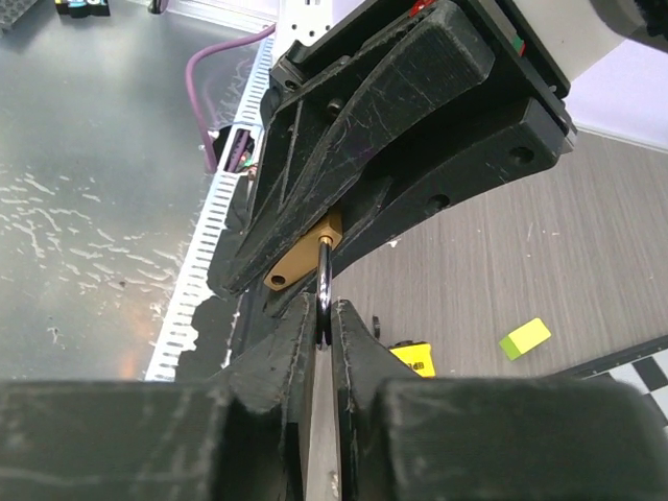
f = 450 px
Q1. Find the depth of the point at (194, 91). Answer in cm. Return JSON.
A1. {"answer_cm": 62.3}

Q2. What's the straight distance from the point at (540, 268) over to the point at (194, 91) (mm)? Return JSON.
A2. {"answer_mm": 525}

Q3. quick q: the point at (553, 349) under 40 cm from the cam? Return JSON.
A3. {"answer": false}

